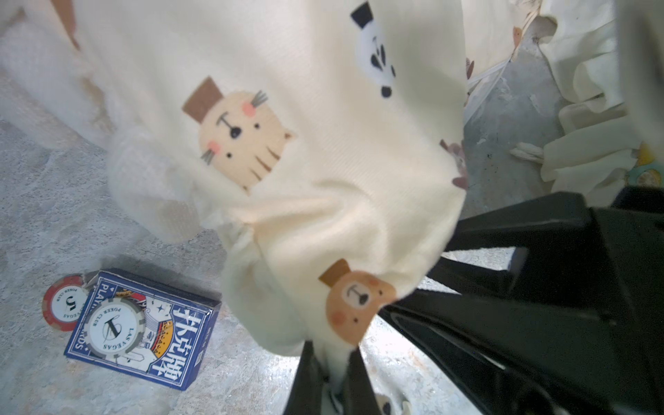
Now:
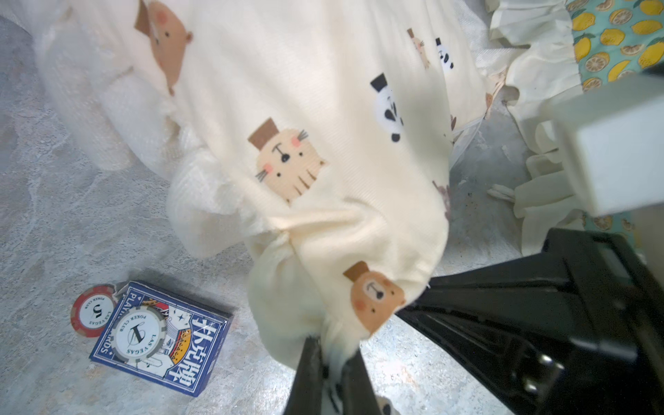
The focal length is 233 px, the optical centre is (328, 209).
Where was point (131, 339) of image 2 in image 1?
[107, 334]
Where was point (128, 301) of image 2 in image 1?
[99, 293]
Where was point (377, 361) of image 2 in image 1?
[382, 345]
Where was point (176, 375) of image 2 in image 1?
[160, 369]
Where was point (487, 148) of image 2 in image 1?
[511, 99]
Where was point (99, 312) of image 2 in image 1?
[72, 305]
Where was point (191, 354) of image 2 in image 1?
[175, 346]
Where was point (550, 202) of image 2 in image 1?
[586, 161]
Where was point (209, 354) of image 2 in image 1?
[195, 346]
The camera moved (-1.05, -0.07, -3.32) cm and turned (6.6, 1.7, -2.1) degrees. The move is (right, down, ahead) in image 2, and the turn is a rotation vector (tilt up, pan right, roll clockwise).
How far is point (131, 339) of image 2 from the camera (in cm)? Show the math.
Same point in image 1: (107, 334)
Lens distortion: small, but non-square pixels can throw off triangulation
Estimated depth ≈ 18.6 cm
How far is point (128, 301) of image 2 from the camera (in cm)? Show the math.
Same point in image 1: (99, 293)
Lens distortion: small
Without the rotation = (99, 293) rotated by (-6.6, -1.7, 2.1) degrees = (69, 319)
Disparity in x = 69 - 128 = -59 px
Pixels from centre = 69 - 328 = -259 px
Depth = (focal length × move right - pixels from centre × move ahead) / disparity = (233 × (-1.05) - (-259) × (-3.32)) / (-59) = (-244.65 - 859.88) / (-59) = -1104.53 / (-59) = 18.7 cm
